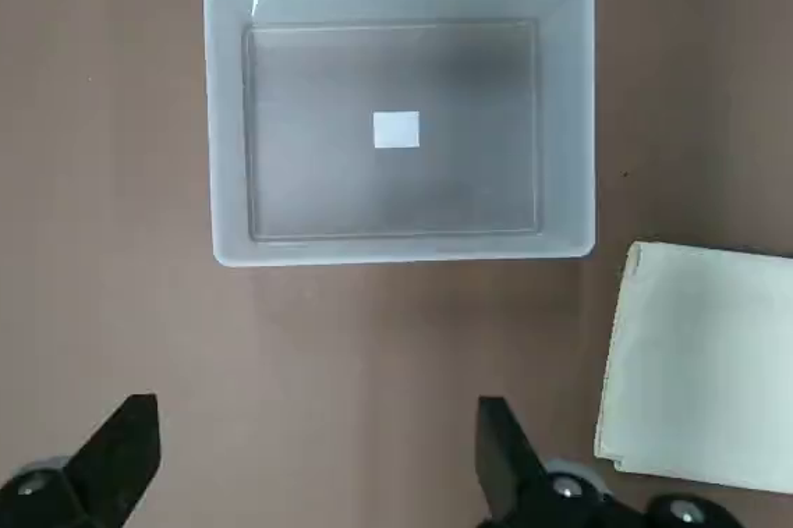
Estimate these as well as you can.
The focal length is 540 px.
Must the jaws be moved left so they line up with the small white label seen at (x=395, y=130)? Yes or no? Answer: no
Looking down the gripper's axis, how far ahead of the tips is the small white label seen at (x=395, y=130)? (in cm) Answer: About 41.3 cm, forward only.
